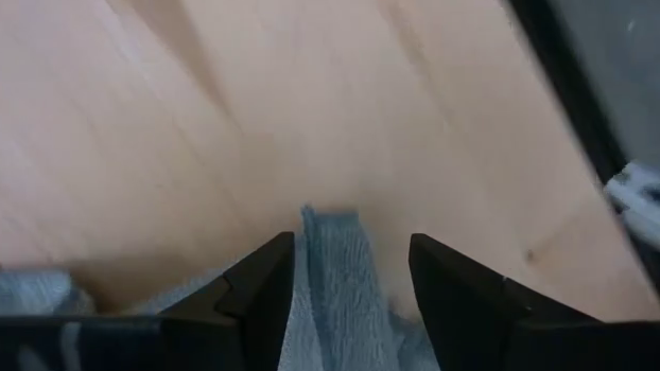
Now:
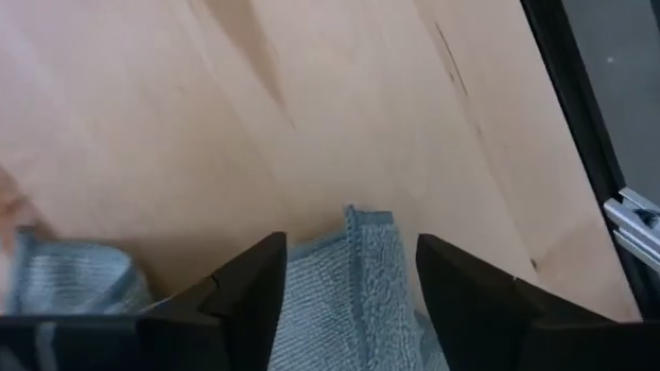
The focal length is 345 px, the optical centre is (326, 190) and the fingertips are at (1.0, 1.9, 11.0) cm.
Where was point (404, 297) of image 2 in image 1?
[376, 300]
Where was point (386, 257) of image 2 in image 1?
[350, 260]
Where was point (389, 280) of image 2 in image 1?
[357, 283]
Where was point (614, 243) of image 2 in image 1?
[621, 228]
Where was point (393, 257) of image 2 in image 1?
[358, 259]
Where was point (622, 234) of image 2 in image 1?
[629, 218]
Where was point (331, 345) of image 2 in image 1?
[292, 354]
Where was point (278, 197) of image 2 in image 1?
[227, 204]
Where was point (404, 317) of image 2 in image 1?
[377, 322]
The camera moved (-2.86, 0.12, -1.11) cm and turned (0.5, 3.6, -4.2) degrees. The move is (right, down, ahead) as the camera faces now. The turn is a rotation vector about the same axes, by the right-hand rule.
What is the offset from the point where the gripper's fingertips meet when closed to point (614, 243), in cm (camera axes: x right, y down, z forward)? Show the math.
In image 1: (621, 228)
Lens distortion: small
With the camera's turn undone = (621, 228) rotated by (-0.5, -3.6, 4.2) degrees = (582, 249)
Parallax in x = 582 - 614 = -32 px
Pixels from centre = 582 - 326 = 256 px
Depth = (focal length * move right - pixels from centre * move ahead) / parallax = (345 * (-2.86) - 256 * (-1.11)) / (-32) = (-986.7 - (-284.16)) / (-32) = -702.54 / (-32) = 22.0 cm
Right of the camera ≈ 18.6 cm
Down from the camera ≈ 3.4 cm
Offset = (right, down, depth) - fingertips = (18.6, 3.4, 22.0) - (1.0, 1.9, 11.0) = (17.6, 1.5, 11.0) cm
Between the fingers? no
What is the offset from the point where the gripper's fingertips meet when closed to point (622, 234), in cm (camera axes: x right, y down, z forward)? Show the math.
In image 1: (629, 218)
Lens distortion: small
With the camera's turn undone = (629, 218) rotated by (-0.5, -3.6, 4.2) degrees = (590, 240)
Parallax in x = 590 - 622 = -32 px
Pixels from centre = 590 - 326 = 264 px
Depth = (focal length * move right - pixels from centre * move ahead) / parallax = (345 * (-2.86) - 264 * (-1.11)) / (-32) = (-986.7 - (-293.04)) / (-32) = -693.66 / (-32) = 21.7 cm
Right of the camera ≈ 18.9 cm
Down from the camera ≈ 2.8 cm
Offset = (right, down, depth) - fingertips = (18.9, 2.8, 21.7) - (1.0, 1.9, 11.0) = (17.9, 0.9, 10.7) cm
Between the fingers? no
